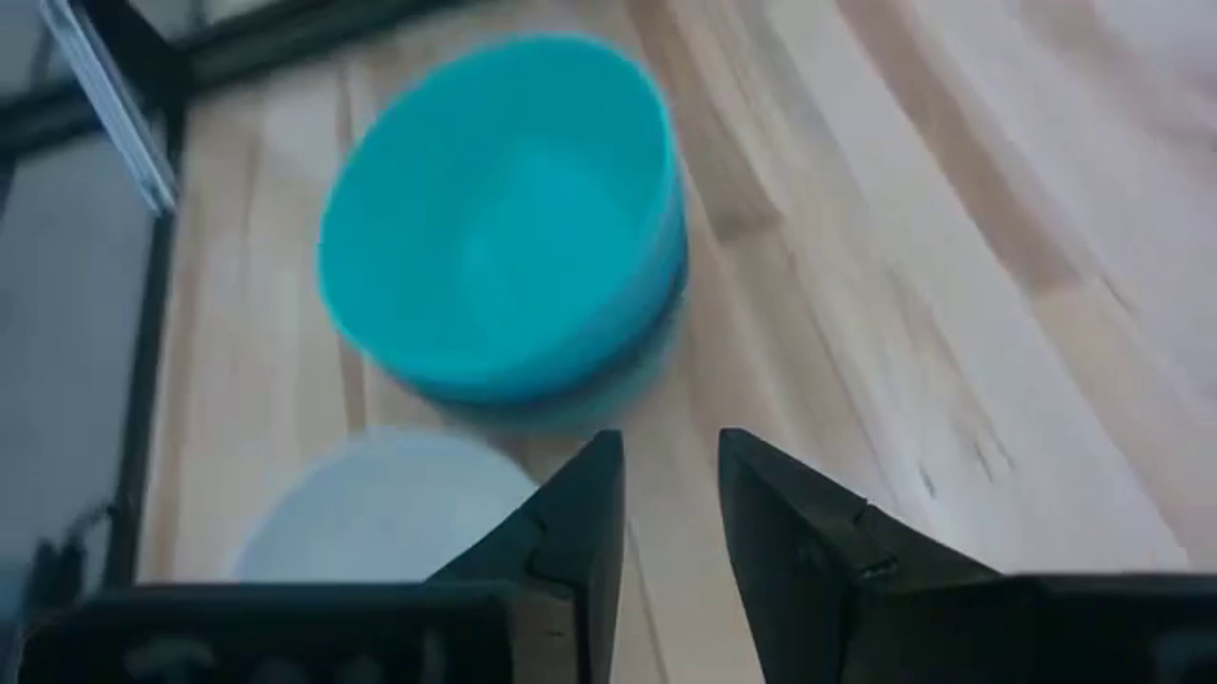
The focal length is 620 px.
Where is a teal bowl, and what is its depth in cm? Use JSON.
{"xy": [501, 253], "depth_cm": 29.4}
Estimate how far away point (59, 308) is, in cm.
43.5
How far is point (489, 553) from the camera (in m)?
0.063
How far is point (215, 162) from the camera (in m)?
0.470
